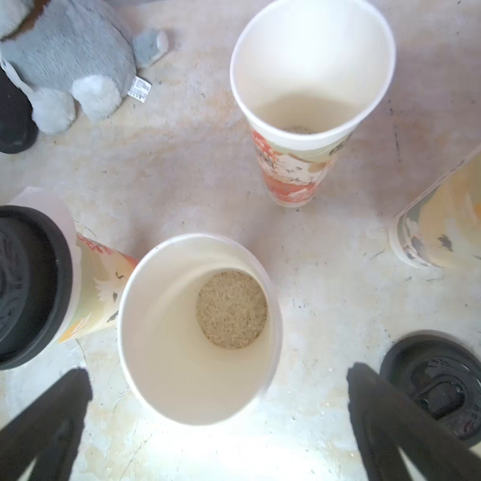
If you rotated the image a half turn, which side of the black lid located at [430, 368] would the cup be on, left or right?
right
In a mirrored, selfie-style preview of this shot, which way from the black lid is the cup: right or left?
right
